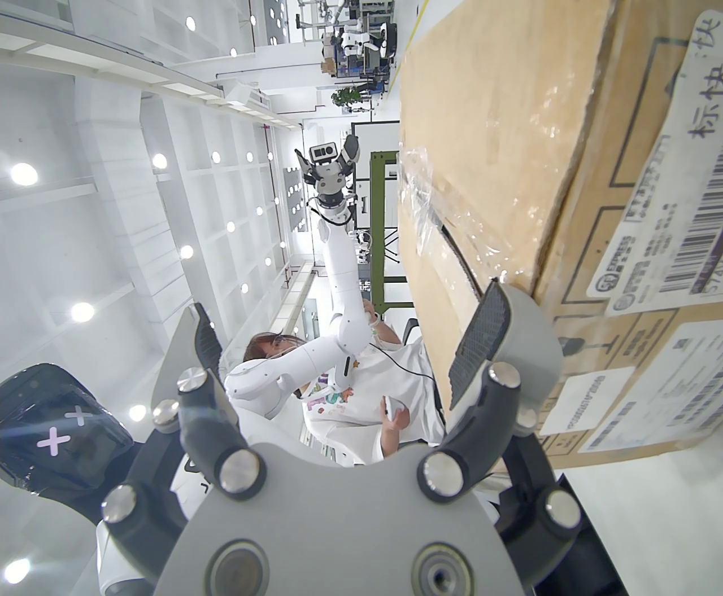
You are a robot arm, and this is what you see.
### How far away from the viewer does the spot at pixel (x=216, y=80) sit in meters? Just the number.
5.61

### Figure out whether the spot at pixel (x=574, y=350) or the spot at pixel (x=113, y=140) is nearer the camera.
spot at pixel (x=574, y=350)

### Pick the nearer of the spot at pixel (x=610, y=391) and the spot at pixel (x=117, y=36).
spot at pixel (x=610, y=391)

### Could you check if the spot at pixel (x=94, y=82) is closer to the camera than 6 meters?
Yes

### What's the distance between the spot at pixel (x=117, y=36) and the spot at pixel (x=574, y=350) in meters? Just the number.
5.92

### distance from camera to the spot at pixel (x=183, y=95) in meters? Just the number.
4.80

